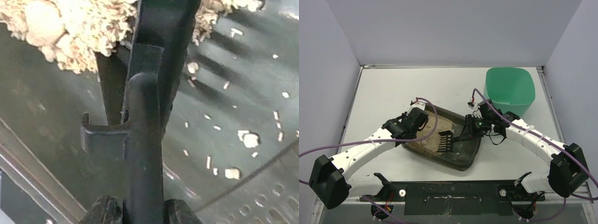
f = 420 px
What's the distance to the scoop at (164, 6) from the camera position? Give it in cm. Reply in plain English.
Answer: From the lens, the scoop at (164, 6) is about 16.5 centimetres away.
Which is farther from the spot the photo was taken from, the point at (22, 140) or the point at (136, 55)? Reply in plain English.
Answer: Out of the point at (22, 140) and the point at (136, 55), the one further from the camera is the point at (22, 140).
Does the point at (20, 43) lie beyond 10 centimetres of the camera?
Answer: Yes
